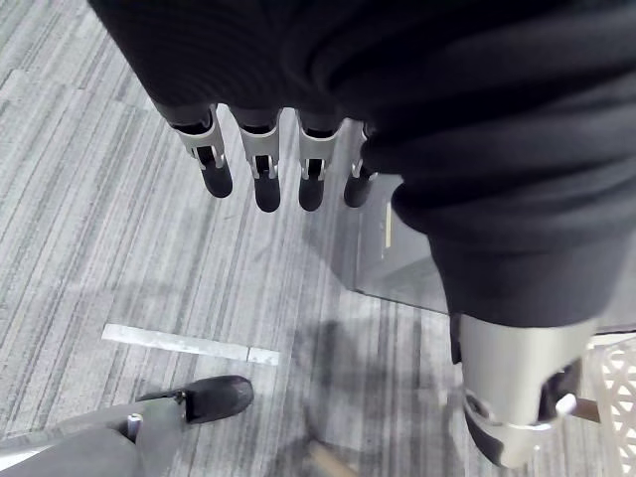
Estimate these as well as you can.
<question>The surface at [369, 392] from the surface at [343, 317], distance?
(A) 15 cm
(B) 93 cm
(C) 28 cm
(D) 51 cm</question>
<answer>A</answer>
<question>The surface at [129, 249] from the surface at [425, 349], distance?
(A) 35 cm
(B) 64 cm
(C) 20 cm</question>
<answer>B</answer>
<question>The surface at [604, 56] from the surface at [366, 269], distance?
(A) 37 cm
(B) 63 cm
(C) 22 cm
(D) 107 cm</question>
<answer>B</answer>
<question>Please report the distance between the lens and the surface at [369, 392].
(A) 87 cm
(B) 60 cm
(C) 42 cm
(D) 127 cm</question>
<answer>B</answer>
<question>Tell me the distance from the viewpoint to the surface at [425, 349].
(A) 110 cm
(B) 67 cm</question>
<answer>B</answer>
